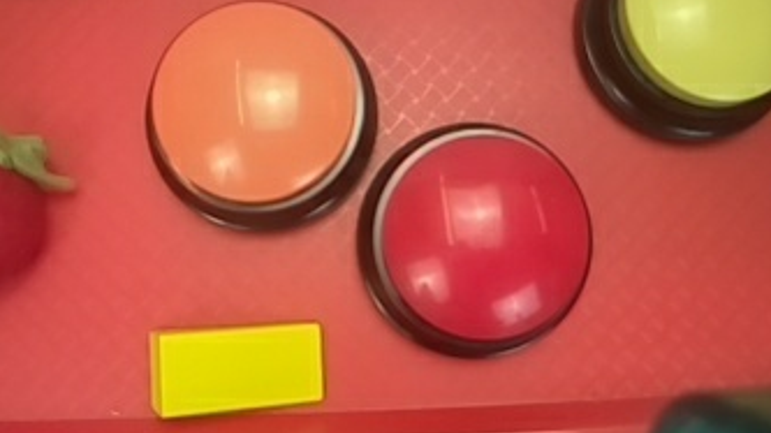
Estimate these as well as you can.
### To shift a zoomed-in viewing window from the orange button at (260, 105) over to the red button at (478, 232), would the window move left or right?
right

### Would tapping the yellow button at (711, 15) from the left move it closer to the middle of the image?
no

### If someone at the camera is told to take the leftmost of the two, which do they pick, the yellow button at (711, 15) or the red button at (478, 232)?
the red button

